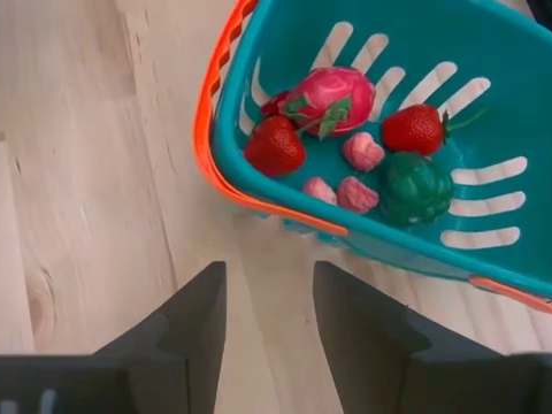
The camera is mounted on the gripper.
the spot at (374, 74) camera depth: 0.290 meters
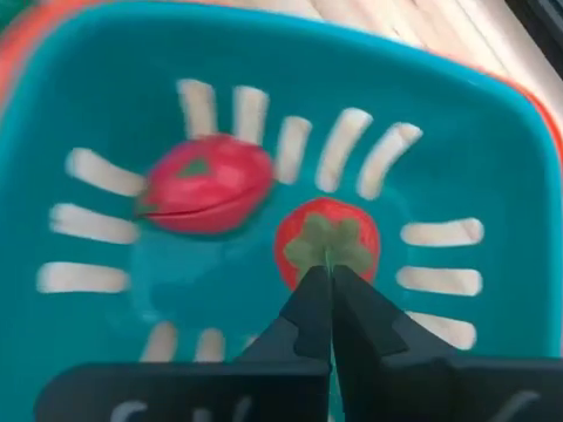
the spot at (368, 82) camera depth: 0.161 meters
